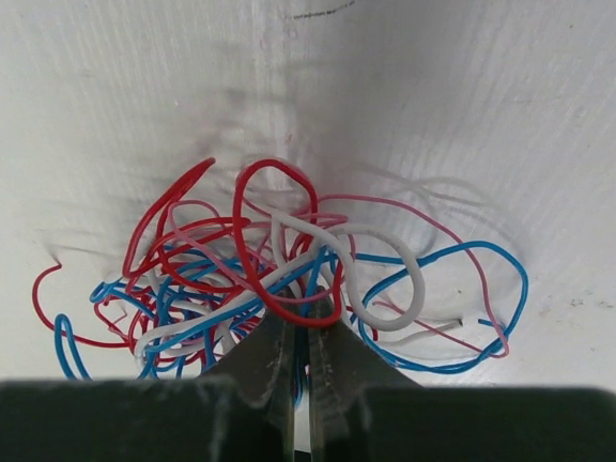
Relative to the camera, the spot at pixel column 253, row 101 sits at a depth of 120 mm.
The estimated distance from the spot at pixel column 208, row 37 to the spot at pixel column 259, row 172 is 41 mm.
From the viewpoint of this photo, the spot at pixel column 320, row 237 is 123 mm away.
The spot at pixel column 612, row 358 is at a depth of 186 mm.
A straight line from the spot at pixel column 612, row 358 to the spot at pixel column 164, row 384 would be 207 mm long.
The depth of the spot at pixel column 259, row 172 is 137 mm.
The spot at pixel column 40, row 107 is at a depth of 134 mm.
